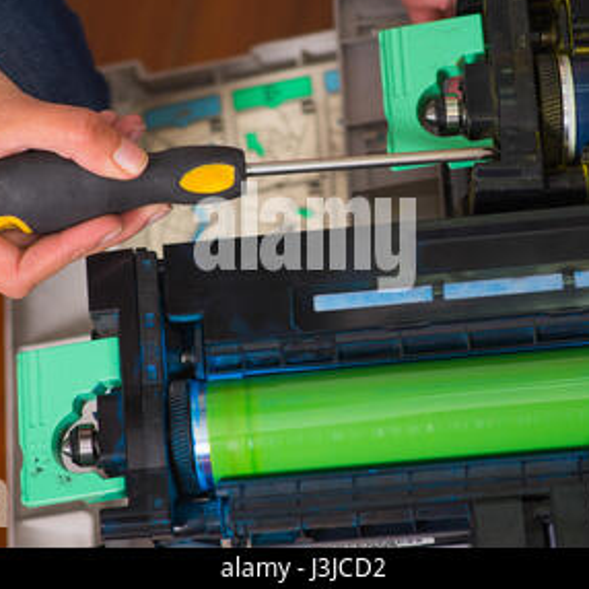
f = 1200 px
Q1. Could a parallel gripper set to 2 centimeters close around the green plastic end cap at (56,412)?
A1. Nope

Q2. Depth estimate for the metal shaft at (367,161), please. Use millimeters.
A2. Somewhere near 465 millimeters.

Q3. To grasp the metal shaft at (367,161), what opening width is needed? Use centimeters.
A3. I'd put it at 0.5 centimeters.

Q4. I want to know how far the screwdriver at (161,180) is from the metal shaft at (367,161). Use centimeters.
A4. I'd say 8.0 centimeters.

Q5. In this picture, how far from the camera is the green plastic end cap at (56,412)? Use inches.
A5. Roughly 17.6 inches.

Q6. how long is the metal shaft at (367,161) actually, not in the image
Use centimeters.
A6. It comes to about 9.5 centimeters.

